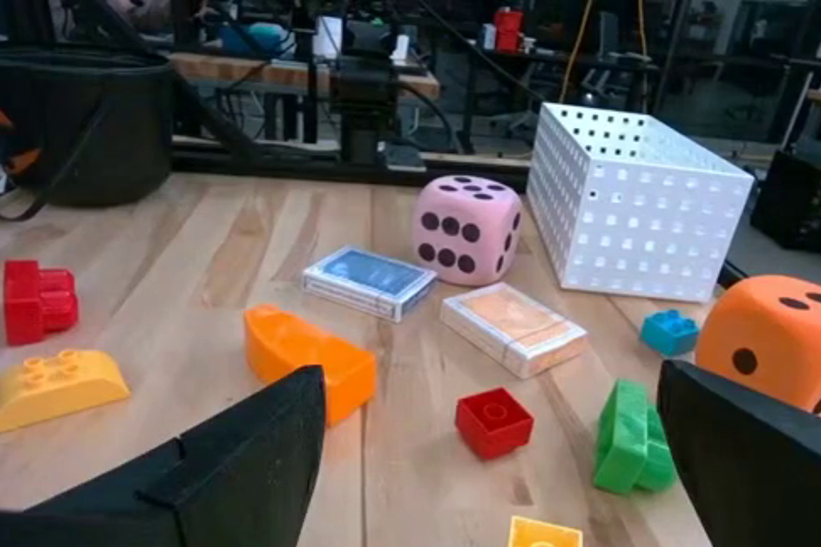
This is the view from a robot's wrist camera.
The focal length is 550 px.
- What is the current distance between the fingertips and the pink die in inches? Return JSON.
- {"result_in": 14.2}
